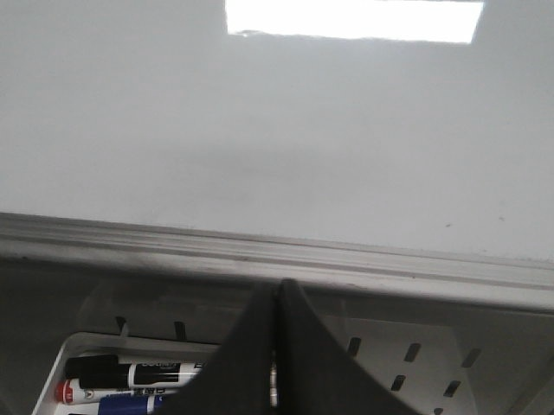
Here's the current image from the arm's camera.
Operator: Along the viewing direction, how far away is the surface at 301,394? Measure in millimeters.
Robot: 66 millimeters or so.
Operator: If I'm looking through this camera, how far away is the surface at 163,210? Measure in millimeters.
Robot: Roughly 187 millimeters from the viewpoint.
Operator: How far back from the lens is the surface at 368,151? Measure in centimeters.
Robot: I'd say 19.3 centimeters.
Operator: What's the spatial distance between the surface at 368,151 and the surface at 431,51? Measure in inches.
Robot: Approximately 2.1 inches.
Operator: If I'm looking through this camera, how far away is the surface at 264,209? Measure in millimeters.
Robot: 187 millimeters.
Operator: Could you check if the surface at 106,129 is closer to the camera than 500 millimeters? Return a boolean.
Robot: true
